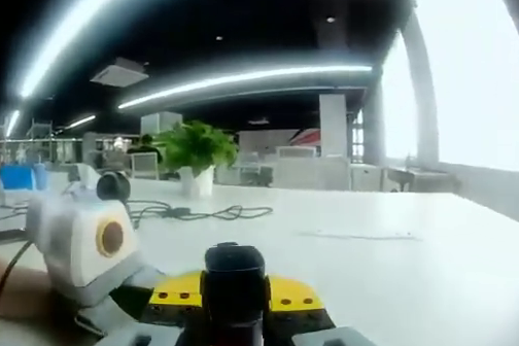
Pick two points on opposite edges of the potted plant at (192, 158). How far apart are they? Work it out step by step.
True span ≈ 26.0 cm
Edge pixels: (174, 171), (227, 135)
Span in the image = √((227 − 174)² + (171 − 135)²) = 64 px
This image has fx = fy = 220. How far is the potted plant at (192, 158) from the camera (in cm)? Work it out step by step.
Distance from the camera = focal length × true span ÷ span in the image = 220 × 26.0 ÷ 64 = 89.4 cm
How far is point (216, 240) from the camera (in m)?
0.439
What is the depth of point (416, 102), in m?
1.937
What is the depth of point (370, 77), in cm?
359.5
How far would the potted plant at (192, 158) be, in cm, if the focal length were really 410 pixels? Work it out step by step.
Distance from the camera = focal length × true span ÷ span in the image = 410 × 26.0 ÷ 64 = 166.6 cm
